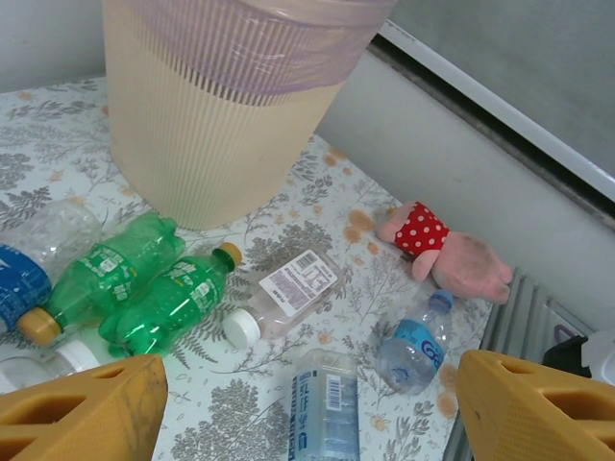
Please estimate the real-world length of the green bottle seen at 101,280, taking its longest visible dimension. 16.1 centimeters
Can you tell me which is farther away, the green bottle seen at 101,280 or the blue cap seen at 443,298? The blue cap
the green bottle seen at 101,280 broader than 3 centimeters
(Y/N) Y
